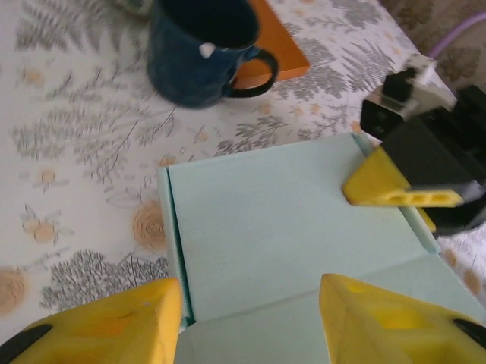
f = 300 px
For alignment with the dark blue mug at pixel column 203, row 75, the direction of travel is left.
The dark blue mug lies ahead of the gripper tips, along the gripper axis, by 0.195 m.
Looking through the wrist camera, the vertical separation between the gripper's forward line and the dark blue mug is 0.044 m up.
